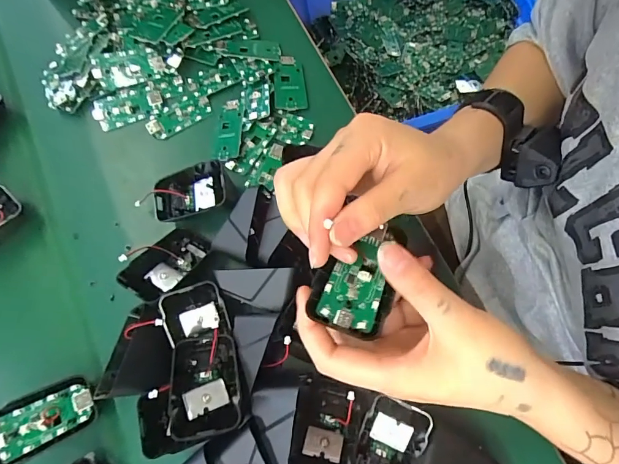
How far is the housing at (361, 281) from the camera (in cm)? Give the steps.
Endpoints: (387, 224), (359, 339)
Real size ≈ 6.8 cm
Size in pixels = √((387 - 359)² + (339 - 224)²) = 118 px
Focal length ≈ 390 px
Depth = focal length × real size / size in pixels = 390 × 6.8 / 118 = 22.5 cm
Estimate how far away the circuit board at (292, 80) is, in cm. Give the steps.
Endpoints: (288, 56), (291, 111)
Real size ≈ 5.7 cm
Size in pixels = √((291 - 288)² + (111 - 56)²) = 55 px
Depth = focal length × real size / size in pixels = 390 × 5.7 / 55 = 40.4 cm
